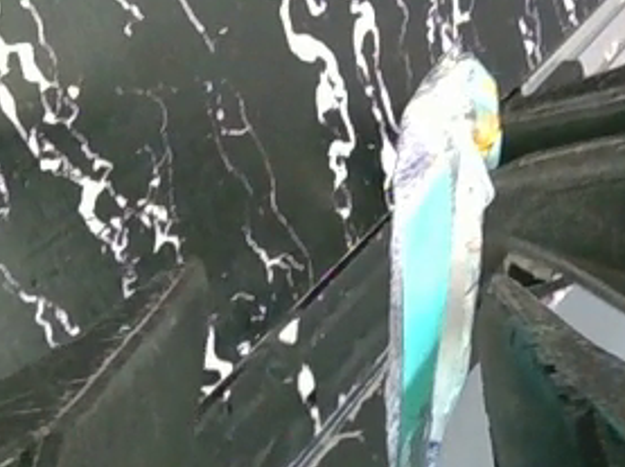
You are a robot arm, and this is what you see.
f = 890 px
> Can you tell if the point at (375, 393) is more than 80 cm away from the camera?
No.
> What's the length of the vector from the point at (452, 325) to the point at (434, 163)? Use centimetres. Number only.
2.6
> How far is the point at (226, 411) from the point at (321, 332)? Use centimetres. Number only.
6.7
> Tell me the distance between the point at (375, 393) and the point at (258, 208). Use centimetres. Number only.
13.6
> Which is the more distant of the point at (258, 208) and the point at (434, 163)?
point at (258, 208)
